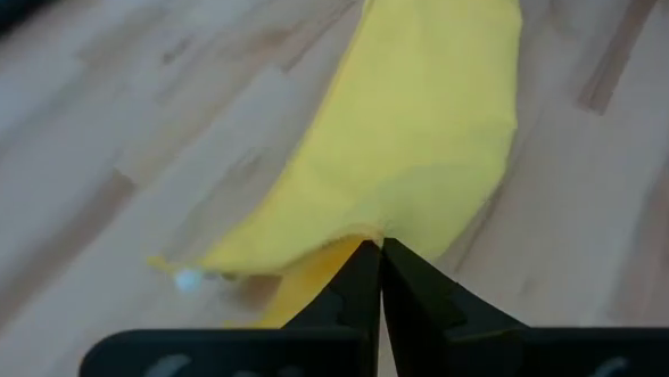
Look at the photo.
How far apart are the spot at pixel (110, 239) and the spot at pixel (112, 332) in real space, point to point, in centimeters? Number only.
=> 6
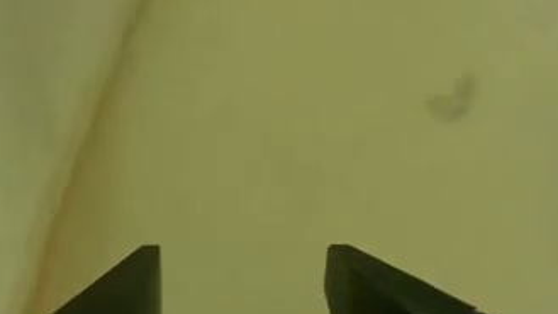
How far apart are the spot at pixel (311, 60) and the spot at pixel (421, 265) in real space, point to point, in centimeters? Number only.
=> 7
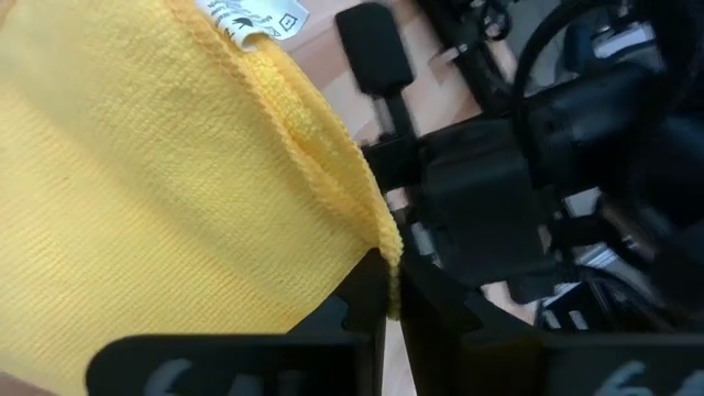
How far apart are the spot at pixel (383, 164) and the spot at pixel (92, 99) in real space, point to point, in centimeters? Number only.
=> 12
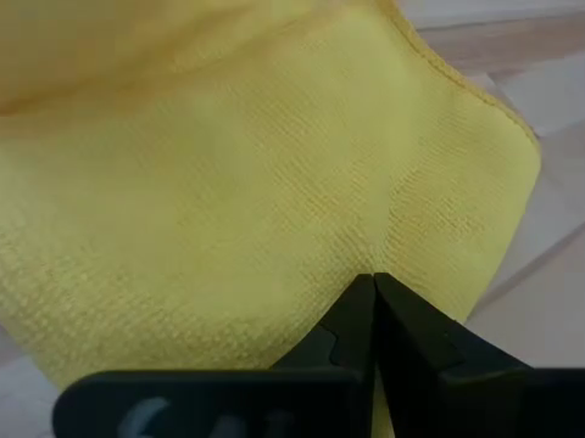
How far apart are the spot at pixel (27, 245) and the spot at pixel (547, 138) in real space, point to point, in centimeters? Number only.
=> 20
